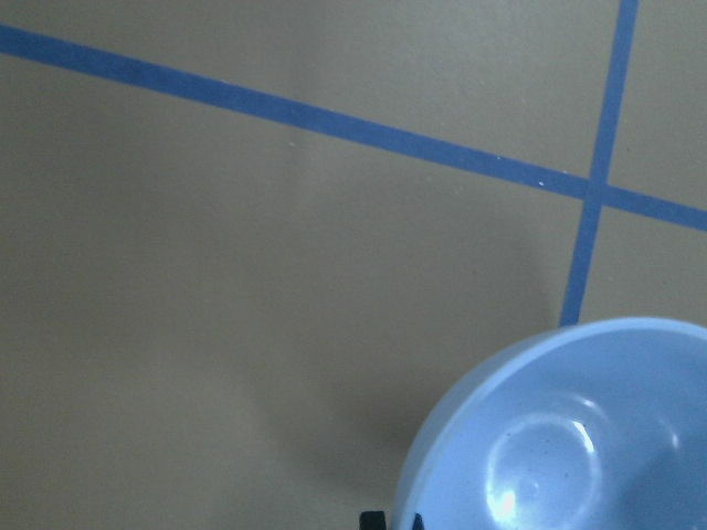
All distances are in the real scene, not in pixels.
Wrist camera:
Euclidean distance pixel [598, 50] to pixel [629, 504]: 192 millimetres.
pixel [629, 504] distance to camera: 189 millimetres.
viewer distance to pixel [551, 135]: 229 millimetres.
